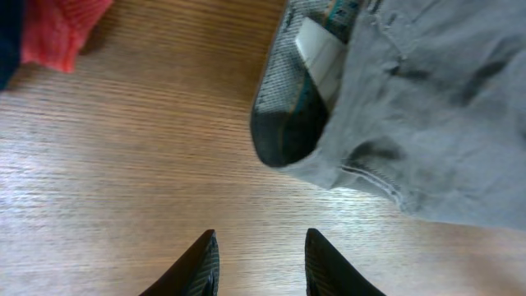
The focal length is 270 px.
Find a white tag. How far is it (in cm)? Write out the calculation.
Pixel: (320, 48)
Endpoints: (306, 17), (339, 84)
Apparent span = sqrt((339 - 306)^2 + (84 - 17)^2) = 75 px
Physical span: about 3.6 cm
Depth = focal length * physical span / apparent span = 270 * 3.6 / 75 = 13.0 cm
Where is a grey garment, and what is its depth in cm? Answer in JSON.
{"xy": [421, 140], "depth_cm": 16.4}
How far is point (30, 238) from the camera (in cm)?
15.0
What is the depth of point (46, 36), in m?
0.092
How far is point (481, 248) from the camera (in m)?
0.243
